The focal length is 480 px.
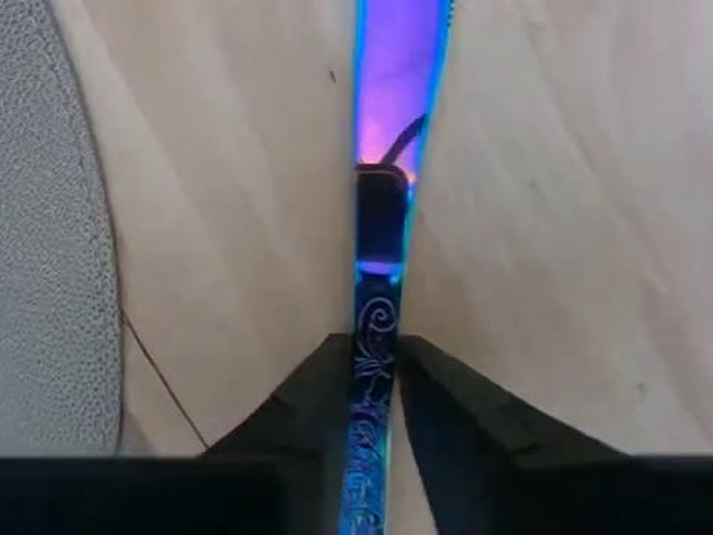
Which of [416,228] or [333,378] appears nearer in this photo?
[333,378]

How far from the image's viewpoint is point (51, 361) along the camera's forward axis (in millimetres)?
105

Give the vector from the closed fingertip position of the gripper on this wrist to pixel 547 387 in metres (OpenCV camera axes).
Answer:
(0.039, 0.008, 0.001)

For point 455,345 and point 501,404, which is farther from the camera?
point 455,345

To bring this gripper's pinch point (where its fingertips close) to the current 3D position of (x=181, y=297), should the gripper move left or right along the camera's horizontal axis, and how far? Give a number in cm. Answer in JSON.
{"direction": "left", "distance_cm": 4.3}

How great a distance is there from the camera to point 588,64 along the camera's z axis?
0.337ft

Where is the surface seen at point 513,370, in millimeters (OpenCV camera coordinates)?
(35, 23, 110)

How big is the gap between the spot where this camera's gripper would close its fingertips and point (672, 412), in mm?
69

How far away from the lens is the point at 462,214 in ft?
0.34

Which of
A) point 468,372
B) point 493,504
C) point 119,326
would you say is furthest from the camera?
point 119,326

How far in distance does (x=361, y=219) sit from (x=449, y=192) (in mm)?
20

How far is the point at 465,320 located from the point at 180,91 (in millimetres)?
79

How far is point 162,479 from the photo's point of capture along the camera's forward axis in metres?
0.03

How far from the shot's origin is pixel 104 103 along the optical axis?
99 mm

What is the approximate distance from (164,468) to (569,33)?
0.11 metres

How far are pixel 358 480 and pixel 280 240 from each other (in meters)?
0.06

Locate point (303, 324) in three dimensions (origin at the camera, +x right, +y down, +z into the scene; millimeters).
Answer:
(-12, 13, 107)

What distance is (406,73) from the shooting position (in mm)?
97

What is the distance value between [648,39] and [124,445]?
0.476 feet

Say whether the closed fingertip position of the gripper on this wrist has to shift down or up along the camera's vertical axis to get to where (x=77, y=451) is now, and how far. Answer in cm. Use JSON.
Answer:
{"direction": "down", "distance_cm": 2.4}

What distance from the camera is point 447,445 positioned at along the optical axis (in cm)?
7.8

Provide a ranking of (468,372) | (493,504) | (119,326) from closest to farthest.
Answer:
(493,504) < (468,372) < (119,326)

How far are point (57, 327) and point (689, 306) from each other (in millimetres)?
142

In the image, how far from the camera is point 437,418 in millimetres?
82

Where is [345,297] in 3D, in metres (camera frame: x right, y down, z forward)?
(-0.003, 0.007, 0.106)

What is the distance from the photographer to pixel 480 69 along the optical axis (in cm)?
10.2

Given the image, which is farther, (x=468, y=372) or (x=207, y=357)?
(x=207, y=357)
